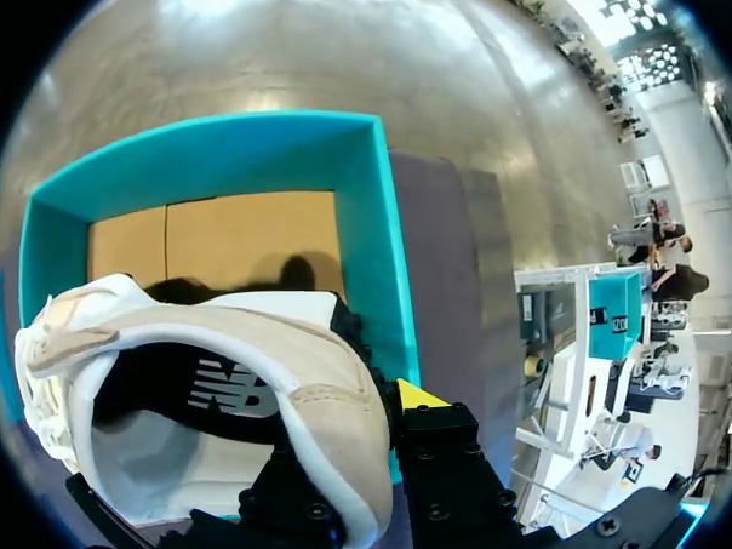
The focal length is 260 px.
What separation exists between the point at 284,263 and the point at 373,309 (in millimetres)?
121

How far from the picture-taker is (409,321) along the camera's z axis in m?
0.172

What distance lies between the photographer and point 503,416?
38.4cm

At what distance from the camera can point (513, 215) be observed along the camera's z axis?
1571 mm

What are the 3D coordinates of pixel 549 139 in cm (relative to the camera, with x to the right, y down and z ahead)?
(200.3, -154.2, 200.0)

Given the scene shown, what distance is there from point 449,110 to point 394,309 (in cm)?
183.9

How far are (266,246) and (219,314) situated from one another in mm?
200

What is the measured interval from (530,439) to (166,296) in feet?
4.391

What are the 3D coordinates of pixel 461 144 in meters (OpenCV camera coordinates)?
(0.620, -0.875, 1.463)

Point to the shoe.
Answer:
(218, 354)

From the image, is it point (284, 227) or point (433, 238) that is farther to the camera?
point (433, 238)

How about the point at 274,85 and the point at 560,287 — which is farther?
the point at 274,85

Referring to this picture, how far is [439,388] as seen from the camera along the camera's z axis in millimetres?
334

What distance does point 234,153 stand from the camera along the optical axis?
17.9cm

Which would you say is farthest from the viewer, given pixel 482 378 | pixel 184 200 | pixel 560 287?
pixel 560 287

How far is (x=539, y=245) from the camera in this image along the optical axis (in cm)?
166.9

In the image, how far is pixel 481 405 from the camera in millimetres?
362

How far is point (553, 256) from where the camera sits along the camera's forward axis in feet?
5.701
